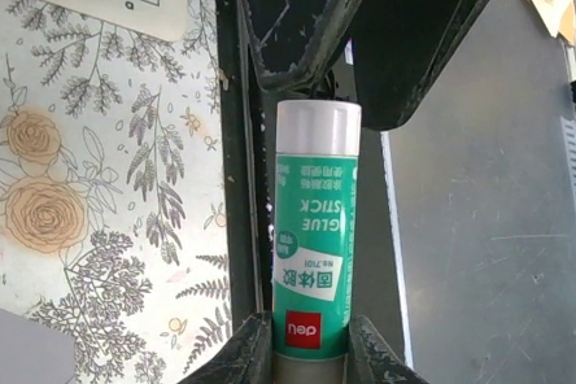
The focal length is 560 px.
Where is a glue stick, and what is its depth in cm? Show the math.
Location: (317, 122)
Endpoints: (274, 254), (351, 256)
Span in the image = sqrt((351 - 274)^2 + (256 - 254)^2) = 77 px
True span ≈ 1.8 cm
Distance = focal length * true span / span in the image = 560 * 1.8 / 77 = 13.1 cm
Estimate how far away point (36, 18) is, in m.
0.300
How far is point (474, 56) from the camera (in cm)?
58.8
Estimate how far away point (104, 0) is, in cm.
32.8
